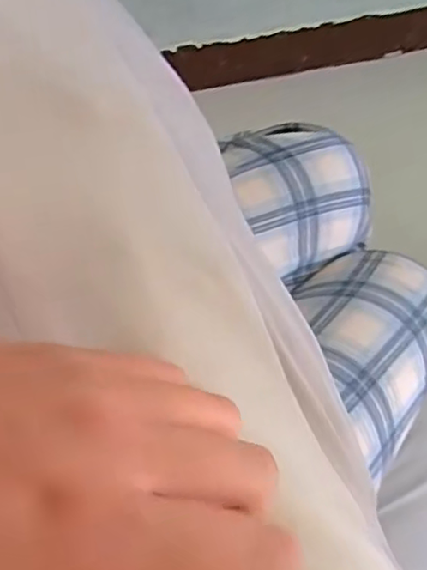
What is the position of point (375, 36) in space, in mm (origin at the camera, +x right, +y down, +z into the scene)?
(256, -389, 1006)

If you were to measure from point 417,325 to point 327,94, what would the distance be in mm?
789

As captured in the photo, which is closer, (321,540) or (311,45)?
(321,540)

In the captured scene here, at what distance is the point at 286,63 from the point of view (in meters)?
1.029

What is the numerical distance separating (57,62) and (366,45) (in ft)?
2.893

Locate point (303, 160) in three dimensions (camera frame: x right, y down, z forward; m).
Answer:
(0.062, -0.085, 0.428)

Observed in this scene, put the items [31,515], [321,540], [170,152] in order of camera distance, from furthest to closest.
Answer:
[170,152] → [321,540] → [31,515]

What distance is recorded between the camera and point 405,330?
38.8cm

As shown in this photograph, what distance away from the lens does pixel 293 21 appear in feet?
3.122

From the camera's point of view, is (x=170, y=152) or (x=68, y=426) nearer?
(x=68, y=426)

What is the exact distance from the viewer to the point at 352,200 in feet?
1.427

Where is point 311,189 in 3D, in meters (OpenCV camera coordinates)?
(0.066, -0.064, 0.419)

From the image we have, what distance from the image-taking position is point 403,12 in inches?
38.11

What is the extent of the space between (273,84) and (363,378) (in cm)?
80.5

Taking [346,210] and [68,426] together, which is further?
[346,210]

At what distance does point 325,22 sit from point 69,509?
0.982 metres

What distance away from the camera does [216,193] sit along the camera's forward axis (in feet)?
0.837

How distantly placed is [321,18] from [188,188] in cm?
82.3

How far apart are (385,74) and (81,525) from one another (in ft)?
3.563

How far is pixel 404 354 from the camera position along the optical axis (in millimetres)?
379

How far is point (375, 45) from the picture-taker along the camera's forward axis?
1023 millimetres

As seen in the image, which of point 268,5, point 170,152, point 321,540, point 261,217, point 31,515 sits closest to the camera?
point 31,515

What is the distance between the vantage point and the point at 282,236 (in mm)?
408
